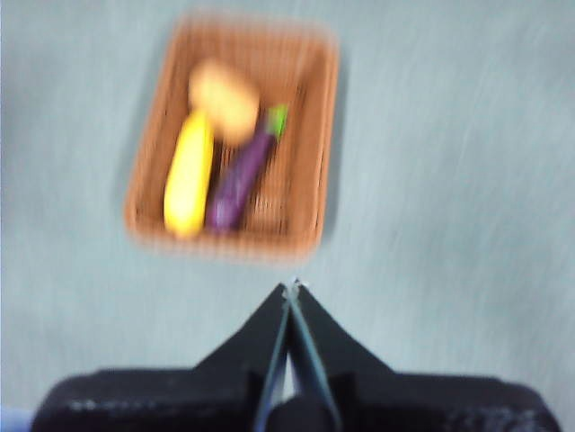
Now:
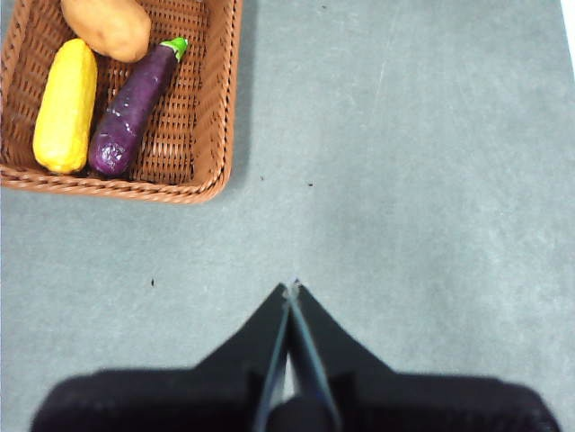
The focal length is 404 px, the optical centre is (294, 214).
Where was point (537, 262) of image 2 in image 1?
out of view
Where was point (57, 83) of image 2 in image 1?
[184, 159]
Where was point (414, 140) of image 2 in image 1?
[498, 201]
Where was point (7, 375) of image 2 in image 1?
hidden
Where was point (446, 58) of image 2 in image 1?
[534, 118]
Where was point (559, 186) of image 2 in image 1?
out of view
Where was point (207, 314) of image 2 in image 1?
hidden
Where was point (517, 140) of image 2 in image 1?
out of view
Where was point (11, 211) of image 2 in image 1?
[143, 260]
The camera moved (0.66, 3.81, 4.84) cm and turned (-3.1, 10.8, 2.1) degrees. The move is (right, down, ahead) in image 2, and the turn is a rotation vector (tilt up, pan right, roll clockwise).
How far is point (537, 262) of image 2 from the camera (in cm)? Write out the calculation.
In image 1: out of view, so can't triangulate
Depth by eye: about 47.9 cm
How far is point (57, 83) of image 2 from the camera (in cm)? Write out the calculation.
In image 1: (184, 159)
Lens distortion: small
Corrected for the turn = (184, 159) rotated by (3.1, -10.8, -2.1) degrees = (93, 137)
Disparity in y = 137 - 83 = 54 px
Pixels from centre = 137 - 214 = -77 px
Depth = (focal length * move down - pixels from centre * move ahead) / disparity = (404 * 3.81 - (-77) * 4.84) / 54 = (1539.24 - (-372.68)) / 54 = 1911.92 / 54 = 35.4 cm
